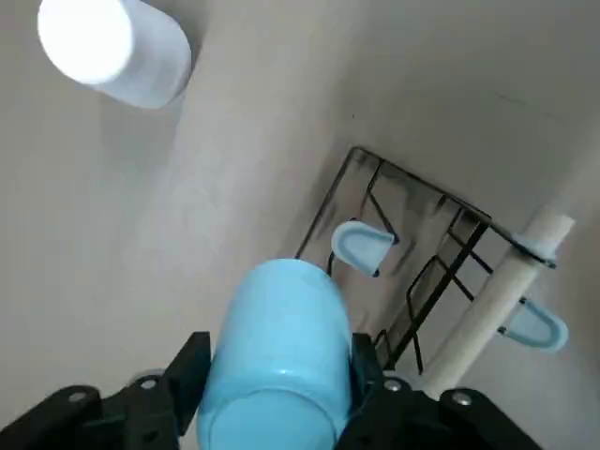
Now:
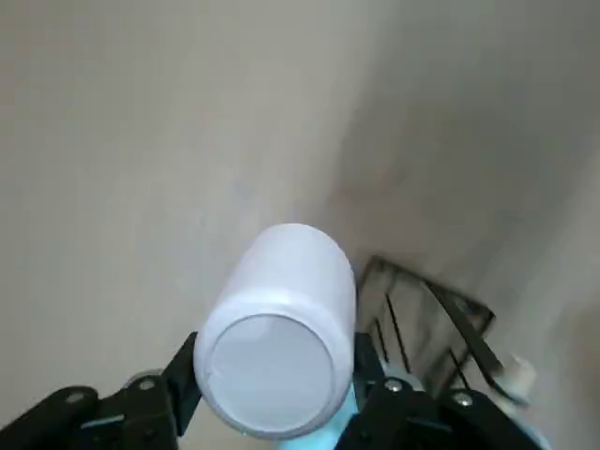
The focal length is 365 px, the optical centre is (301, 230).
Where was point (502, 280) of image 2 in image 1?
[502, 180]
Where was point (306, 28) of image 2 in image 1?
out of view
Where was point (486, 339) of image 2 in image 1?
[476, 249]
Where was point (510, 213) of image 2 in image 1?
[521, 98]
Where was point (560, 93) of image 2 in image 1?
out of view
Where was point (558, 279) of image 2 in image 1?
[565, 183]
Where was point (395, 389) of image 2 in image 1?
on the gripper
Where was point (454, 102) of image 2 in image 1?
out of view
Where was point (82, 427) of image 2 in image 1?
on the gripper
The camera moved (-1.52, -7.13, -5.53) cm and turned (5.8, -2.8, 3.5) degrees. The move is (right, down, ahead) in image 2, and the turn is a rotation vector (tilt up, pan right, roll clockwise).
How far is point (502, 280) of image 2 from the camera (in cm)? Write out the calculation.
In image 1: (502, 180)
Lens distortion: small
Without the rotation = (502, 180) rotated by (-5.8, 2.8, -3.5) degrees = (521, 203)
Disparity in y = 203 − 280 = -77 px
Pixels from centre = 203 − 230 = -27 px
Depth = (focal length × move down − pixels from centre × move ahead) ÷ disparity = (365 × (-7.13) − (-27) × (-5.53)) ÷ (-77) = (-2602.45 − 149.31) ÷ (-77) = -2751.76 ÷ (-77) = 35.7 cm
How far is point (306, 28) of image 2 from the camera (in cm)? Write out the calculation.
In image 1: out of view, so can't triangulate
Depth by eye ≈ 33.8 cm
